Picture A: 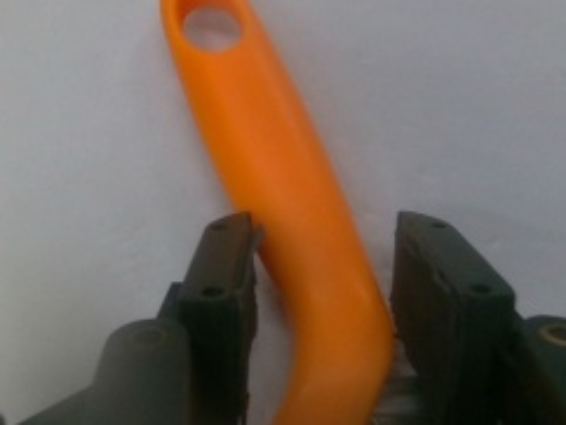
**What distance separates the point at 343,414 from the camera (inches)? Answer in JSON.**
{"value_in": 3.1}

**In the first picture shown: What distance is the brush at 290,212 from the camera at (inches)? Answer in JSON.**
{"value_in": 3.6}

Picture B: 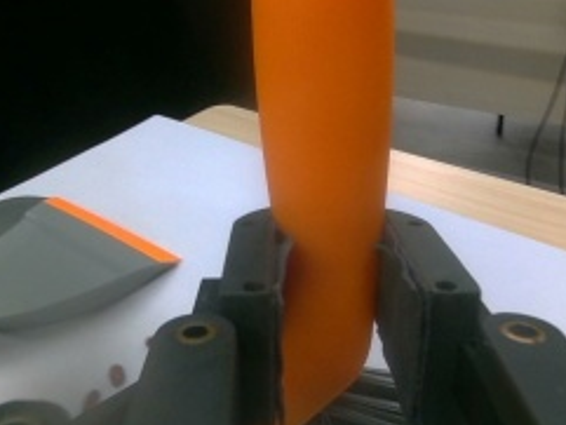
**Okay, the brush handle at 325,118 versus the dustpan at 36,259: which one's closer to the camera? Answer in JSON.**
{"value": "brush handle"}

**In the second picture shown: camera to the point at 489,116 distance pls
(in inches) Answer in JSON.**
{"value_in": 75.3}

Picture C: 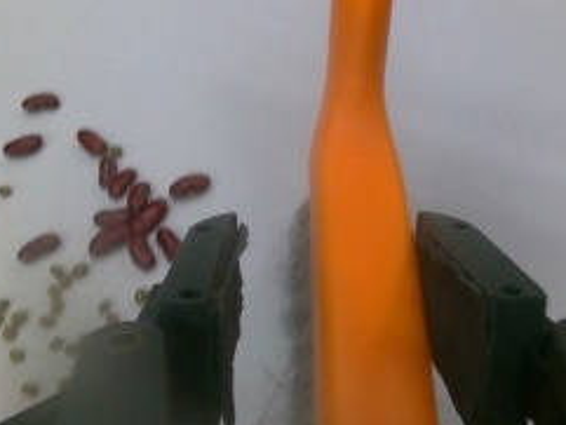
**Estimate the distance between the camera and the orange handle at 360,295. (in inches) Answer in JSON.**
{"value_in": 3.1}

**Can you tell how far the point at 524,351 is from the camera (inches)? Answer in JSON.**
{"value_in": 2.7}

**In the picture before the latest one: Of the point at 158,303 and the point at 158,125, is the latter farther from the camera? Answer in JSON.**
{"value": true}

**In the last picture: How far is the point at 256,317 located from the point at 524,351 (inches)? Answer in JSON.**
{"value_in": 4.5}

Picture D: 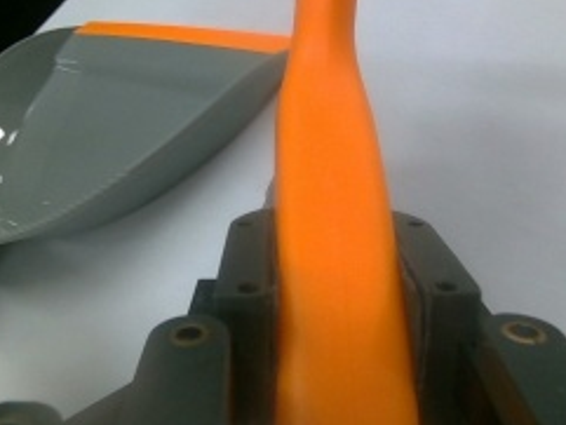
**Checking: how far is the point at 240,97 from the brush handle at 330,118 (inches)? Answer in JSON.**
{"value_in": 4.4}

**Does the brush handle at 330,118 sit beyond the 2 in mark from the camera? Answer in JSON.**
{"value": true}

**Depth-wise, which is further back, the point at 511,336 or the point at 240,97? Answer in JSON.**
{"value": "point at 240,97"}

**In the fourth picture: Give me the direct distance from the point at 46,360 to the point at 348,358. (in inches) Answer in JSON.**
{"value_in": 6.0}

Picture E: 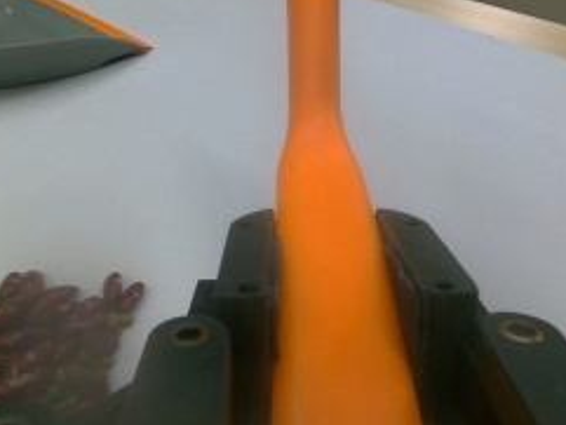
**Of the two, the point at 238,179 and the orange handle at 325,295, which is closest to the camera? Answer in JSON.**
{"value": "orange handle at 325,295"}

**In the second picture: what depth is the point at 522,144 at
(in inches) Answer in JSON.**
{"value_in": 67.9}

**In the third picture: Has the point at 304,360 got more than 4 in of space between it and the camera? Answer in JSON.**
{"value": true}

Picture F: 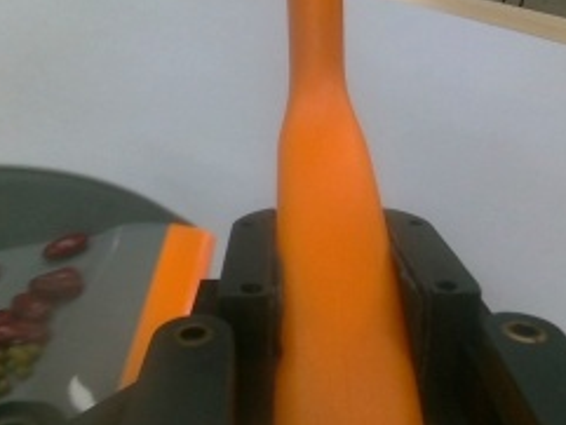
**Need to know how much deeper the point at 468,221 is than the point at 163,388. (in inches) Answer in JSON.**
{"value_in": 5.6}

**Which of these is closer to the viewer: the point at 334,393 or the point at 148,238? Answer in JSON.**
{"value": "point at 334,393"}

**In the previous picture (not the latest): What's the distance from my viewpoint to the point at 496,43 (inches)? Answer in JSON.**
{"value_in": 13.0}

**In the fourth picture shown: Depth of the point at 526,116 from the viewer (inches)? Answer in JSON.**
{"value_in": 6.2}

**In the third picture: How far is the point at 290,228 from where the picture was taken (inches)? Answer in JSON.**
{"value_in": 7.5}

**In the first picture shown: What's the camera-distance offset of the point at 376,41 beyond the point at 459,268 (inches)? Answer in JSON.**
{"value_in": 2.5}

